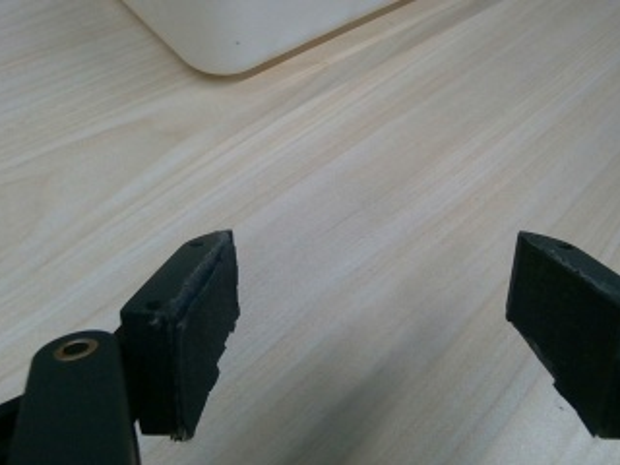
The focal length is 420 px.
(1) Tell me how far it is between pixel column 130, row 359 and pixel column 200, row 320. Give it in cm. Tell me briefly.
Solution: The Euclidean distance from pixel column 130, row 359 to pixel column 200, row 320 measures 1.3 cm.
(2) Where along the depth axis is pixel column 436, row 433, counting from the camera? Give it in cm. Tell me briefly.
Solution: The depth of pixel column 436, row 433 is 12.4 cm.
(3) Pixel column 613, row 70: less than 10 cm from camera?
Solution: No.
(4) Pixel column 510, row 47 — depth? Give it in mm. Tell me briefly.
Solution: The distance between the lens and pixel column 510, row 47 is 224 mm.
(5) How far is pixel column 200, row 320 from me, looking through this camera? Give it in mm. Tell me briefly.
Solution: The depth of pixel column 200, row 320 is 77 mm.
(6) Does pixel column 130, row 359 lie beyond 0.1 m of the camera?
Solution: No.
